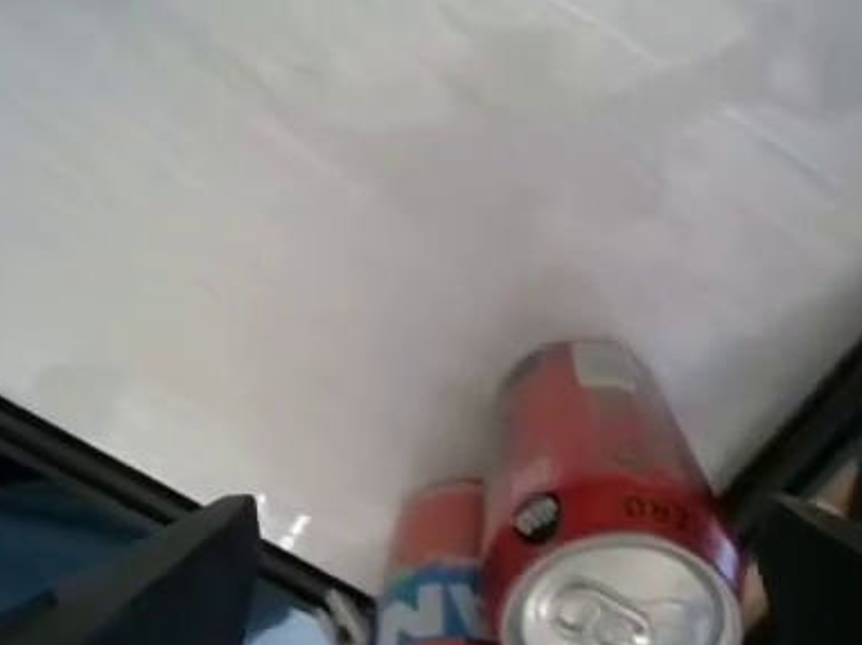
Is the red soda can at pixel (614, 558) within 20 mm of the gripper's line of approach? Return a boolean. False
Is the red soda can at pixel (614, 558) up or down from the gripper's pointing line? Down
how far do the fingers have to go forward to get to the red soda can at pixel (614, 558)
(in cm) Approximately 4.4 cm
